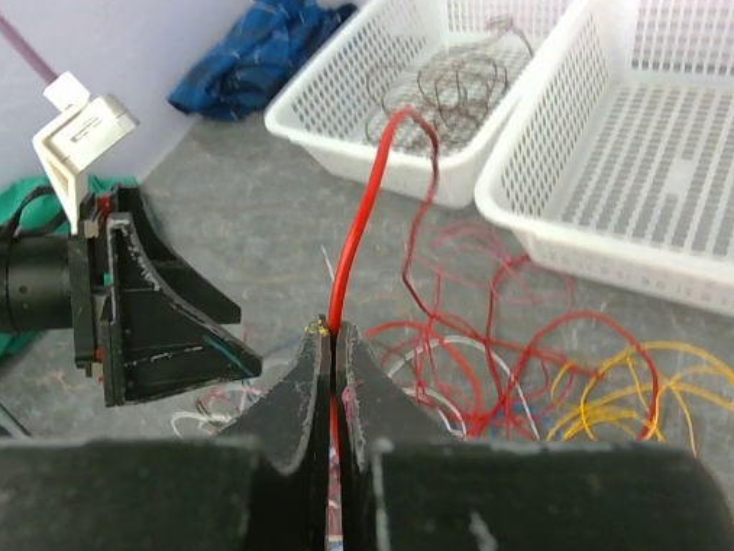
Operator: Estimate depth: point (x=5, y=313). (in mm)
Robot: Looks like 282 millimetres.
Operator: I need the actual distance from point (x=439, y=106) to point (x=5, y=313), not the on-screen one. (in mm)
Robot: 539 millimetres or so.
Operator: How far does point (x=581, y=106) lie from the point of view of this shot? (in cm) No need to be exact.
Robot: Estimated at 57 centimetres.
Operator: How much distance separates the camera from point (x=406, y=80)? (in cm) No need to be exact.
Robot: Its depth is about 74 centimetres.
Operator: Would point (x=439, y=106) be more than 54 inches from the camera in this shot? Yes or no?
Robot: no
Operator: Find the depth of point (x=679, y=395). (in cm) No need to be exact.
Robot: 43 centimetres from the camera.
